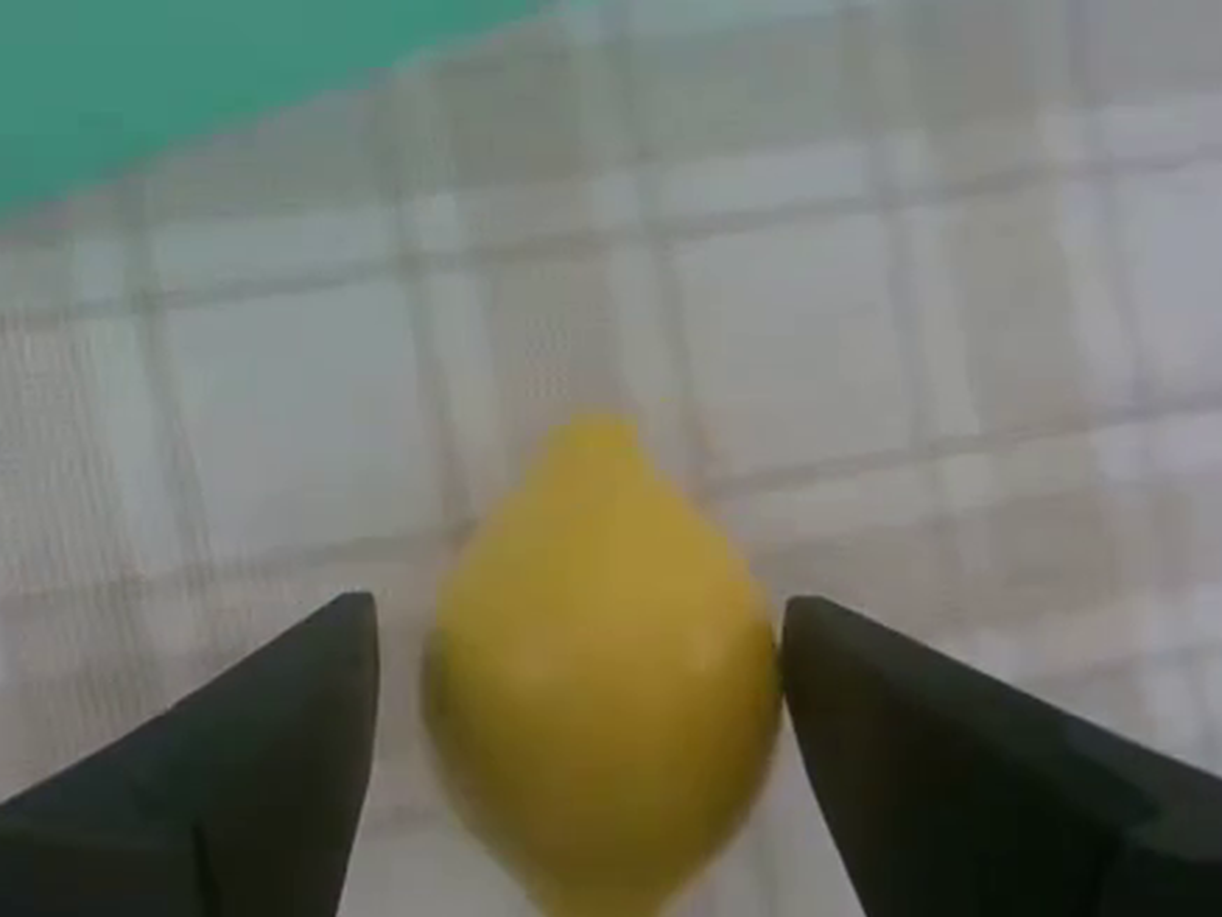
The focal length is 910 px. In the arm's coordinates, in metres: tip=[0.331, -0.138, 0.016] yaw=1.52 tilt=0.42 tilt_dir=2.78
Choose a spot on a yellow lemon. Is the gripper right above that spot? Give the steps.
Yellow lemon: at (602, 669)
Going straight down, the gripper lands at: (565, 647)
Gap right in the picture ≈ -0.002 m
Gap up in the picture ≈ 0.001 m
Picture right, in the arm's axes = (cos(yaw), sin(yaw)) = (cos(1.52), sin(1.52)) = (0.051, 0.999)
Picture up, in the arm's axes = (-sin(yaw), cos(yaw)) = (-0.999, 0.051)
Move = gap right × picture right + gap up × picture up = -0.002 × (0.051, 0.999) + 0.001 × (-0.999, 0.051) = (-0.001, -0.002) m
New position = tip + move = (0.331, -0.138) + (-0.001, -0.002) = (0.330, -0.140) m
Distance to move = √((-0.001)² + (-0.002)²) = 0.002 m
Lined up (within 0.02 m)? 0.002 < 0.02, so yes
